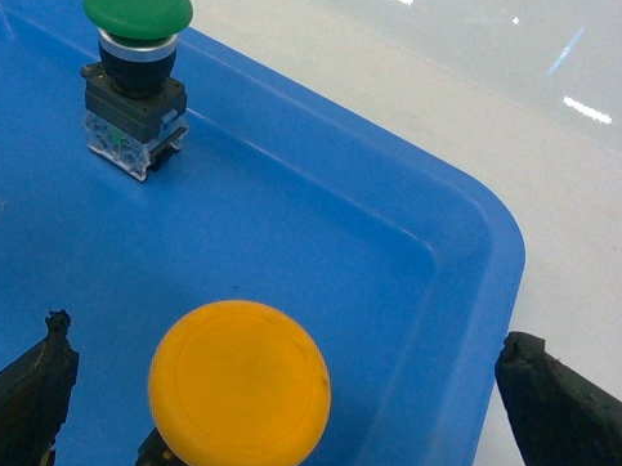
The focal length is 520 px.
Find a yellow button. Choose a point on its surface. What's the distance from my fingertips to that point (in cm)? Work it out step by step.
Where the fingertips would meet: at (285, 350), depth ~ 10.1 cm
Yellow button: at (240, 391), depth ~ 10.2 cm
Forward = object depth - fingertip depth = 10.2 - 10.1 = 0.1 cm
Right of the fingertips ~ -0.9 cm
Down from the fingertips ~ 0.8 cm
Distance = sqrt(forward**2 + right**2 + down**2) = sqrt(0.1**2 + (-0.9)**2 + 0.8**2) = 1.2 cm
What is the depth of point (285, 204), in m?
0.235
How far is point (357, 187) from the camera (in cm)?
23.9
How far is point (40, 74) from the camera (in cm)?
25.8
